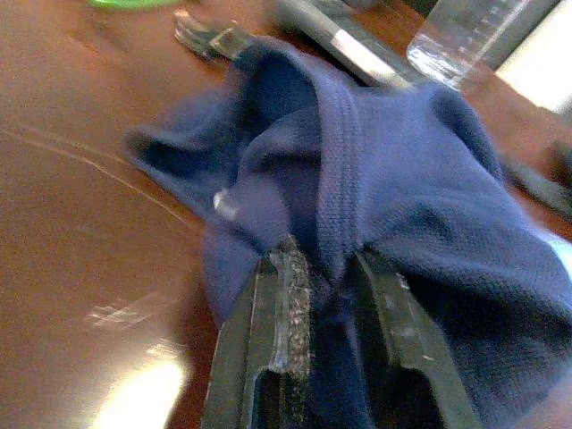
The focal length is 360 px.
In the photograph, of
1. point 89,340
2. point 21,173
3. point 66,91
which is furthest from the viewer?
point 66,91

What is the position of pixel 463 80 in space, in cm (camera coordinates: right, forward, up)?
(20.4, 41.3, 14.8)

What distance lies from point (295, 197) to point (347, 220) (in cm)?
2.0

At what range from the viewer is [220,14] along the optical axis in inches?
13.36

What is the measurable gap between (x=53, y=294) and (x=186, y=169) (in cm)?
8.3

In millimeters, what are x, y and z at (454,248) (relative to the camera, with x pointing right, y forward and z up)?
(45, 96, -10)

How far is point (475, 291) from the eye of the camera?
3.54 inches

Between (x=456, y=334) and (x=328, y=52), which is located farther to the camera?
(x=328, y=52)

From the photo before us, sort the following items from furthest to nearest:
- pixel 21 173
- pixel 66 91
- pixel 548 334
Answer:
pixel 66 91 → pixel 21 173 → pixel 548 334

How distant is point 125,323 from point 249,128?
4.02 inches

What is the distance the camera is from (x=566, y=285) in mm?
90

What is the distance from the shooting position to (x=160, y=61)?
26.9cm

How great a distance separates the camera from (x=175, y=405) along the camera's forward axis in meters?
0.146

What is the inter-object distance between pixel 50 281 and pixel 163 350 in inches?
2.27

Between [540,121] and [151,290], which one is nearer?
[151,290]

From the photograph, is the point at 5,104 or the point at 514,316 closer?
the point at 514,316

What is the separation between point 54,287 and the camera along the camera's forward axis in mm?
156

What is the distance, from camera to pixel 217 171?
0.604 feet

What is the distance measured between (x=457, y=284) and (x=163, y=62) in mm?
259

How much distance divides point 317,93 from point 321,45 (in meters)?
0.250

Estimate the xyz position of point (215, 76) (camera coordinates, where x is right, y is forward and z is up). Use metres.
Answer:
(-0.055, 0.281, 0.104)

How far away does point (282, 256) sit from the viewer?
0.092m

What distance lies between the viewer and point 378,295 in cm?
7.8
